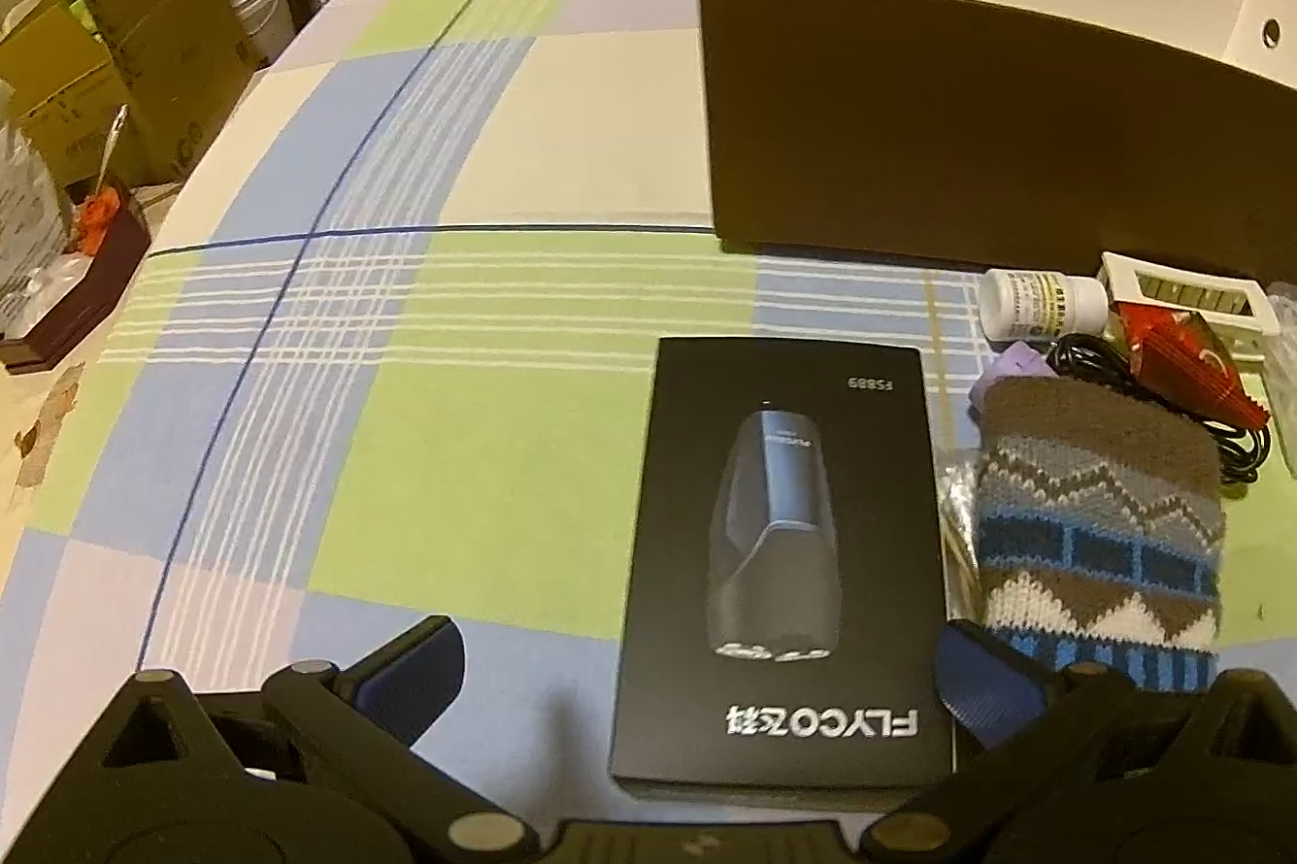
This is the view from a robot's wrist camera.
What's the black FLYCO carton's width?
~7.7 centimetres.

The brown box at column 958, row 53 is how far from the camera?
~19.2 centimetres.

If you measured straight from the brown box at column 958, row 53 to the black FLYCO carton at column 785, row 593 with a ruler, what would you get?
~17.1 centimetres.

